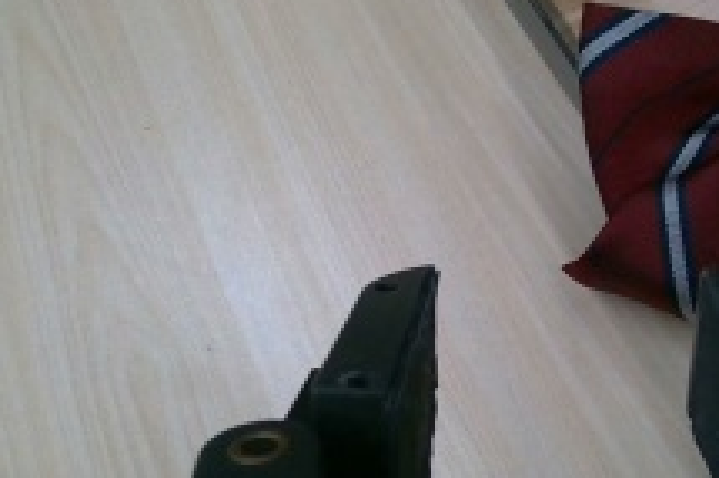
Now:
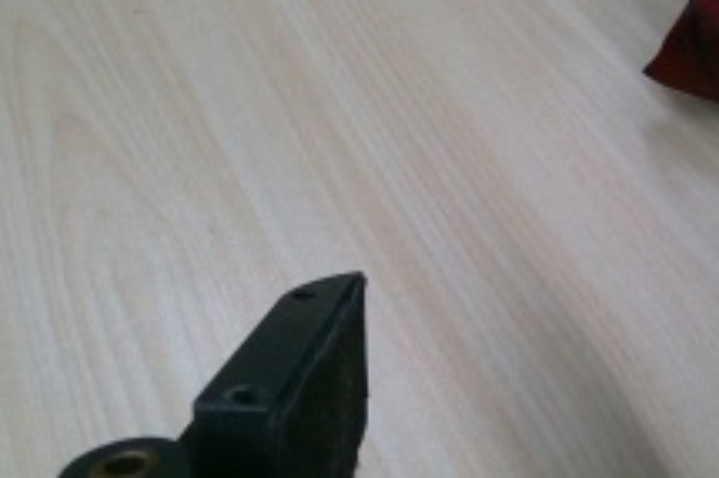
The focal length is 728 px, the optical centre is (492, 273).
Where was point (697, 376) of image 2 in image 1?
out of view
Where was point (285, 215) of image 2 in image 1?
[268, 344]
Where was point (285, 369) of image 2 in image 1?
on the gripper
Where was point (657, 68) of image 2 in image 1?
[573, 269]
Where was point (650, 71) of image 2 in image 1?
[568, 270]
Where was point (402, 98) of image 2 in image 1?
[369, 248]
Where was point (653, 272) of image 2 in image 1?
[554, 433]
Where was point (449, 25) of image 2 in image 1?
[414, 182]
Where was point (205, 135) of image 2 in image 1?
[205, 260]
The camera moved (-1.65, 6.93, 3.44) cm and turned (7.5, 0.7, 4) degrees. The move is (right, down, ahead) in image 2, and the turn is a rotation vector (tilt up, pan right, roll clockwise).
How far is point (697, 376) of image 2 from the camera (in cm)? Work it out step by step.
Match in image 1: out of view, so can't triangulate
Estimated depth ≈ 15.1 cm
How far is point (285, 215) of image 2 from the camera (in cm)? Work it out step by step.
Match in image 1: (268, 344)
Lens distortion: small
With the camera's turn undone = (268, 344) rotated by (-7.5, -0.7, -4) degrees = (262, 459)
Disparity in y = 459 − 215 = 244 px
Pixels from centre = 459 − 273 = 186 px
Depth = (focal length × move down − pixels from centre × move ahead) ÷ disparity = (728 × 6.93 − 186 × 3.44) ÷ 244 = (5045.04 − 639.84) ÷ 244 = 4405.2 ÷ 244 = 18.1 cm
